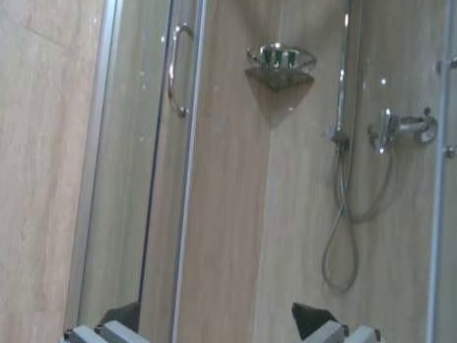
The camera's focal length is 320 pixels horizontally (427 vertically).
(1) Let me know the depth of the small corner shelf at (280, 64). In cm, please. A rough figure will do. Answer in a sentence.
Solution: The small corner shelf at (280, 64) is at a depth of 142 centimetres.
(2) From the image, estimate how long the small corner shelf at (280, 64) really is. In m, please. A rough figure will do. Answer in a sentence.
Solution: End to end, the small corner shelf at (280, 64) spans about 0.28 metres.
